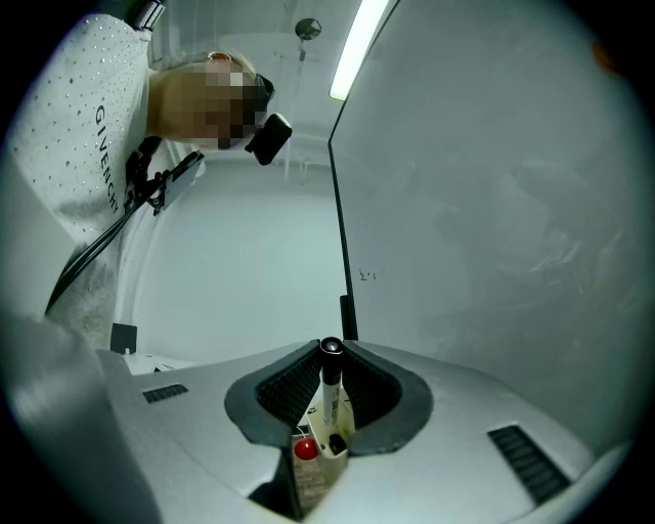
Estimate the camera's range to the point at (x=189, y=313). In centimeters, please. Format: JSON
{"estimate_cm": 122}
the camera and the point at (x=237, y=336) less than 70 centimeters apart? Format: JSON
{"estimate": false}
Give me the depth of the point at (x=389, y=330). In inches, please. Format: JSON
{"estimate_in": 7}
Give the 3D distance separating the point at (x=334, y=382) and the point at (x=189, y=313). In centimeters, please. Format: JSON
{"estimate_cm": 185}
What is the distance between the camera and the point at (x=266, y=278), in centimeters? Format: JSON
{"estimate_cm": 155}
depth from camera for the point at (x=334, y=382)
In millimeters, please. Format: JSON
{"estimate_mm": 103}
